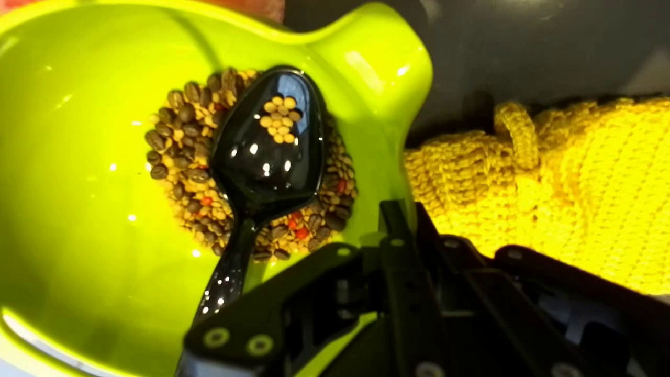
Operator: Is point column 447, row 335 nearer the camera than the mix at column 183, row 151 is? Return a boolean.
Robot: True
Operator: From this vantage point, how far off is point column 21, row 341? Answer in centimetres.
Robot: ~18 cm.
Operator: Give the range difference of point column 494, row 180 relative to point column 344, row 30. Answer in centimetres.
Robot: ~10 cm.
